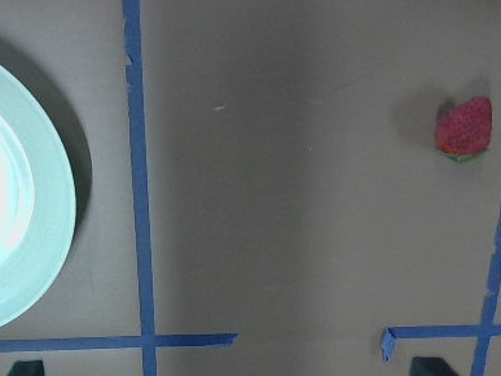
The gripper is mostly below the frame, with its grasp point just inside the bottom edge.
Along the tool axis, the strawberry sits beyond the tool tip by 205 mm.
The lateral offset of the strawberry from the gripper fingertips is 145 mm right.
